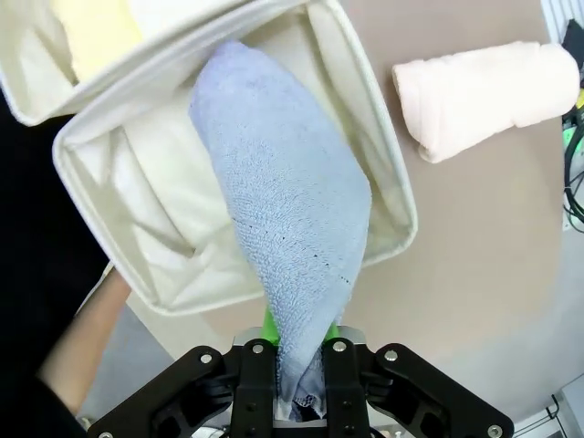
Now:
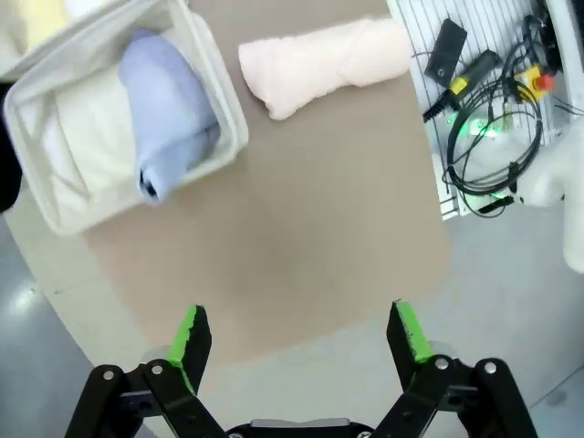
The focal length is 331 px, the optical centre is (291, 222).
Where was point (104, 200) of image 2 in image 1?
[216, 264]
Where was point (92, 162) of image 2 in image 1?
[184, 202]
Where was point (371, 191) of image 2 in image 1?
[506, 228]
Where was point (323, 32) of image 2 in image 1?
[493, 57]
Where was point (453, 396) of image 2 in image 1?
on the gripper
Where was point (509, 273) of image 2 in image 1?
[573, 254]
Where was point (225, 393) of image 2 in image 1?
hidden
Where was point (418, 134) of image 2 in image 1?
[556, 168]
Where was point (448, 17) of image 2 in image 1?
[573, 17]
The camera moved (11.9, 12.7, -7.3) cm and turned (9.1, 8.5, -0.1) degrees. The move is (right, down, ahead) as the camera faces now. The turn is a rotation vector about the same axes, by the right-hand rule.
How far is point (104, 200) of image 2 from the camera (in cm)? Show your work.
Same point in image 1: (216, 264)
Lens distortion: too large to triangulate
Depth by eye ≈ 39.0 cm
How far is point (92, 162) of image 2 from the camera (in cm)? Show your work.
Same point in image 1: (184, 202)
Lens distortion: too large to triangulate
Depth by eye ≈ 44.0 cm
